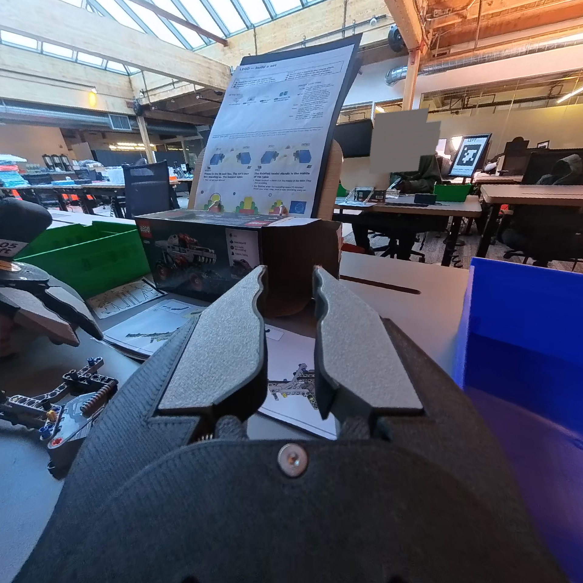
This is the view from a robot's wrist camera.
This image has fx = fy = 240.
What is the Euclidean distance between the green bin at <82, 252> and the propped instruction sheet at <274, 132>? Round it. Don't use digits.
=> Seventeen inches
Kindly provide the distance between the surface at <419, 13> and the surface at <364, 284>. Round it. Don't use digits.
=> Two hundred forty inches
If I'm looking through this camera, how far away is the green bin at <82, 252>? Round it. Don't use digits.
=> Seventeen inches
how far away is the propped instruction sheet at <274, 132> from the camera in this shot
Round it. Don't use digits.
=> Nineteen inches
